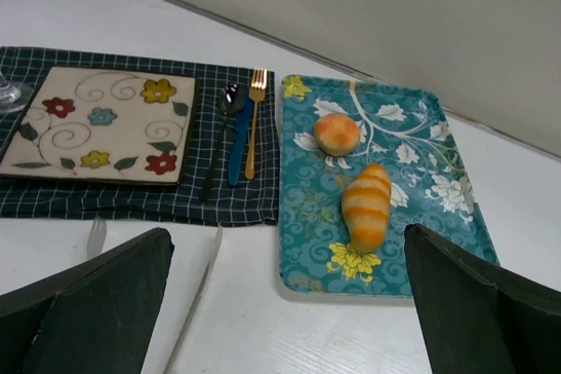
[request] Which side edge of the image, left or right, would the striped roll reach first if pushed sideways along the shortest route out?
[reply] Right
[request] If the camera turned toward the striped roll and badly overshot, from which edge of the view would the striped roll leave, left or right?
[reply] Left
